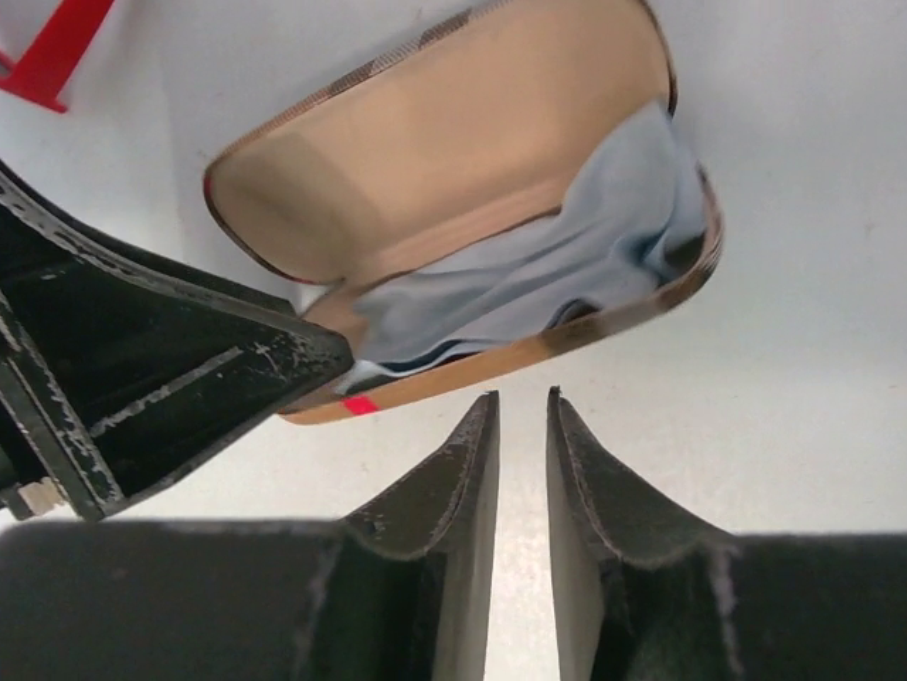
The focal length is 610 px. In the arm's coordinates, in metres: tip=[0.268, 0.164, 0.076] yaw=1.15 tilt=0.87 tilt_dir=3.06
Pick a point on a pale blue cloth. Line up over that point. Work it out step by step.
Pale blue cloth: pixel (486, 297)
Going straight down, the gripper lands at: (594, 374)
Offset right in the picture: about -0.026 m
Offset up in the picture: about 0.027 m
Picture right, in the arm's axes = (cos(yaw), sin(yaw)) = (cos(1.15), sin(1.15)) = (0.408, 0.913)
Picture up, in the arm's axes = (-sin(yaw), cos(yaw)) = (-0.913, 0.408)
Move = offset right * picture right + offset up * picture up = -0.026 * (0.408, 0.913) + 0.027 * (-0.913, 0.408) = (-0.035, -0.013) m
New position = tip + move = (0.268, 0.164) + (-0.035, -0.013) = (0.233, 0.151) m
Length of the move = sqrt((-0.035)^2 + (-0.013)^2) = 0.037 m
Lined up to begin with (within 0.02 m)? 0.037 >= 0.02, so no
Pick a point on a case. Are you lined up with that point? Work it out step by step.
Case: pixel (432, 152)
Going straight down, the gripper lands at: (594, 374)
Offset right in the picture: about -0.045 m
Offset up in the picture: about 0.072 m
Picture right, in the arm's axes = (cos(yaw), sin(yaw)) = (cos(1.15), sin(1.15)) = (0.408, 0.913)
Picture up, in the arm's axes = (-sin(yaw), cos(yaw)) = (-0.913, 0.408)
Move = offset right * picture right + offset up * picture up = -0.045 * (0.408, 0.913) + 0.072 * (-0.913, 0.408) = (-0.084, -0.012) m
New position = tip + move = (0.268, 0.164) + (-0.084, -0.012) = (0.184, 0.152) m
Length of the move = sqrt((-0.084)^2 + (-0.012)^2) = 0.085 m
Lined up (within 0.02 m)? 0.085 >= 0.02, so no
